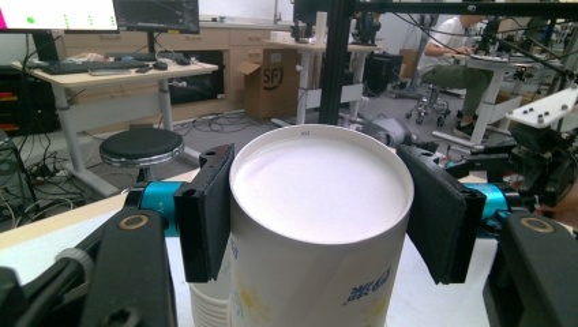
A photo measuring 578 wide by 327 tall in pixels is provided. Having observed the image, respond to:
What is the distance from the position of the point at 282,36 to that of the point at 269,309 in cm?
258.1

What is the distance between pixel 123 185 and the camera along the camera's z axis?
1652mm

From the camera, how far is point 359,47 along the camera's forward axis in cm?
247.0

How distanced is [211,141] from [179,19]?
88.5 cm

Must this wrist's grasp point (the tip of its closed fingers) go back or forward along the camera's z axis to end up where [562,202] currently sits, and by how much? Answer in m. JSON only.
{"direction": "forward", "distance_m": 0.226}

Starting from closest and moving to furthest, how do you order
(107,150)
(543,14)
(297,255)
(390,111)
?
(297,255) → (543,14) → (107,150) → (390,111)

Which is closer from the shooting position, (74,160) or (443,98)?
(74,160)

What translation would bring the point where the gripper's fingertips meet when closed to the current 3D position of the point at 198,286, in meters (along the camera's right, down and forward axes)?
(-0.072, 0.079, 0.089)

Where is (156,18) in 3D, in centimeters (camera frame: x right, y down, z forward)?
(-73.4, -79.9, 163.0)

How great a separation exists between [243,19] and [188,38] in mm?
832

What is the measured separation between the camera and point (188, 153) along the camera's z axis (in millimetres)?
1944

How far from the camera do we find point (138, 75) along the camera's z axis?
1323mm

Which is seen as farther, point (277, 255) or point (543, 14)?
point (543, 14)

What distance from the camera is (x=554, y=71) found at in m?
1.335

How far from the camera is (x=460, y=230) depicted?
0.074 m

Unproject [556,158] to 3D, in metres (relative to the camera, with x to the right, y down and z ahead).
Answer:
(0.302, -0.004, 0.329)

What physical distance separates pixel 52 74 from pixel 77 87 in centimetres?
18.7

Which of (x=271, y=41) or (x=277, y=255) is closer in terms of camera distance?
(x=277, y=255)

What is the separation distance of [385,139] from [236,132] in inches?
46.45

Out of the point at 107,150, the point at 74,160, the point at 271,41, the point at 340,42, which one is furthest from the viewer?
the point at 271,41

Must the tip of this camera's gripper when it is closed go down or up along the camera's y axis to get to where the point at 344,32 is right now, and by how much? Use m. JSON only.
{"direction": "up", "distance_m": 0.625}

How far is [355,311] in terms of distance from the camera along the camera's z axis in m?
0.086

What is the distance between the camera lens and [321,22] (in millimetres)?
2328

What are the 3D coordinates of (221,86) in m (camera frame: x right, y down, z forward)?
(-0.642, -0.728, 2.845)

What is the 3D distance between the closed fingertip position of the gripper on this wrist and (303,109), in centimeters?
231.8

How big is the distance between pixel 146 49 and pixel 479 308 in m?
2.397

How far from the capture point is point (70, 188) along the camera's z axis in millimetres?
1587
